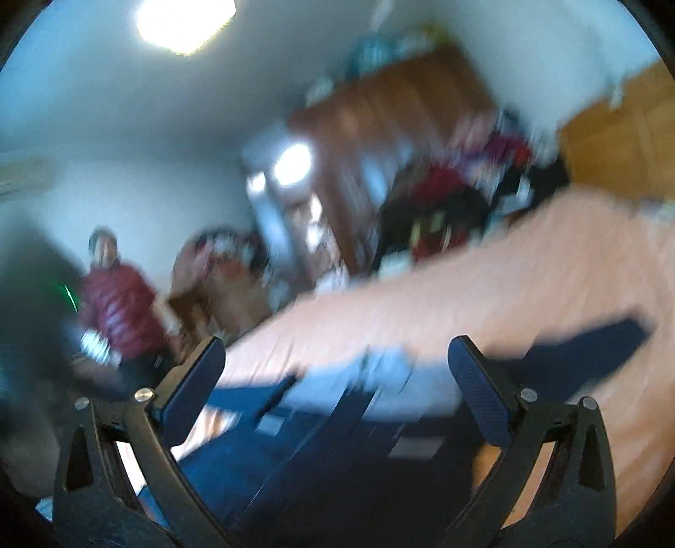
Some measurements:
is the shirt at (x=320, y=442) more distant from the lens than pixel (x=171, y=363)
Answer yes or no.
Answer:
no
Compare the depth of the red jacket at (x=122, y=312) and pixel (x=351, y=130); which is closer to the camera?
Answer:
The closer one is the red jacket at (x=122, y=312).
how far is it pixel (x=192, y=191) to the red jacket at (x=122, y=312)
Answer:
About 161.6 cm, straight-line.
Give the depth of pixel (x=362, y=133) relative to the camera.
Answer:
Around 197.9 cm.
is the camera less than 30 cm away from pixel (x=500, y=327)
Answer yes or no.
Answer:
no
